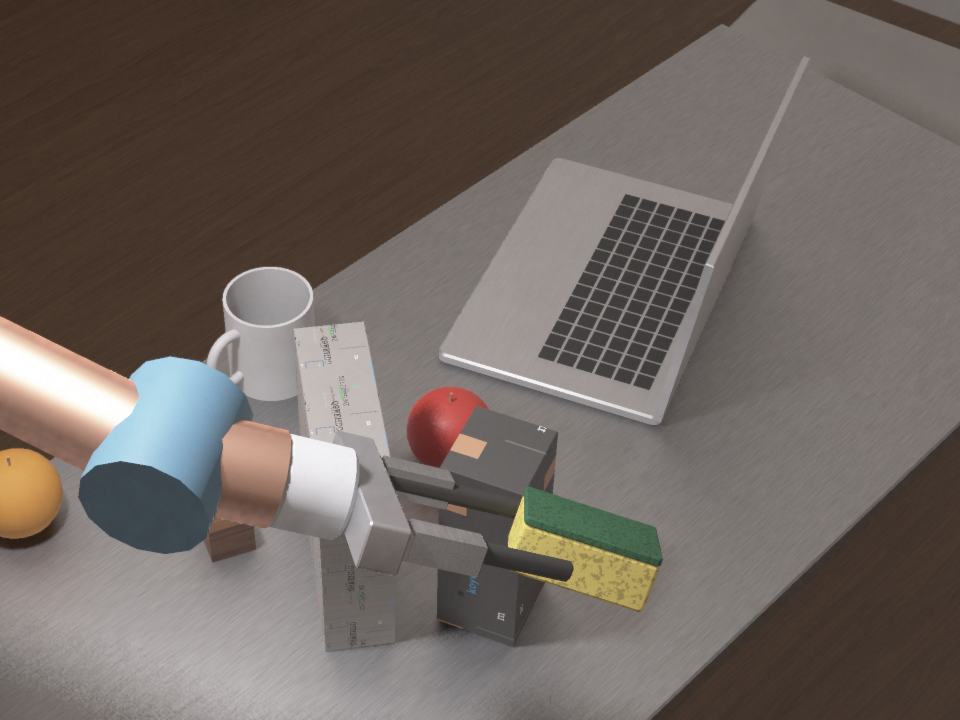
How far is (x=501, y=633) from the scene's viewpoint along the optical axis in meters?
1.47

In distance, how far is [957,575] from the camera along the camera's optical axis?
2.53m

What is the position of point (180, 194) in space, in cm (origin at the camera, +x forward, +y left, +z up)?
(307.9, 51.3, 28.4)

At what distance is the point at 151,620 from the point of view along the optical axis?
148.3 centimetres

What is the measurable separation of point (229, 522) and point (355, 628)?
0.487ft

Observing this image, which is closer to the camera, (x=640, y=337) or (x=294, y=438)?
(x=294, y=438)

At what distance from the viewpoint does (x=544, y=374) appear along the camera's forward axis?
5.524 feet

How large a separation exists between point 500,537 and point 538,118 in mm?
1963

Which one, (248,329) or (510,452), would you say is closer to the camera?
(510,452)

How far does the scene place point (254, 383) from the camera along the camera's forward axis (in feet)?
5.42

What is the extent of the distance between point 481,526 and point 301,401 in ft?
0.58

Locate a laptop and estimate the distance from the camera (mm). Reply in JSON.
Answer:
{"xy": [608, 283], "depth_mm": 1775}

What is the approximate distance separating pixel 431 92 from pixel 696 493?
1835 millimetres

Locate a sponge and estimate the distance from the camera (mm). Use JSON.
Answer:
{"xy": [591, 546], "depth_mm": 1171}

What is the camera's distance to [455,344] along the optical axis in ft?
5.61

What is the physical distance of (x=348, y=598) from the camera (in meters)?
1.42

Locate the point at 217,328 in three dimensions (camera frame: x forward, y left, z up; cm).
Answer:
(284.7, 41.6, 5.0)

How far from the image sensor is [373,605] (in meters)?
1.43

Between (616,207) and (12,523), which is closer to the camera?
(12,523)
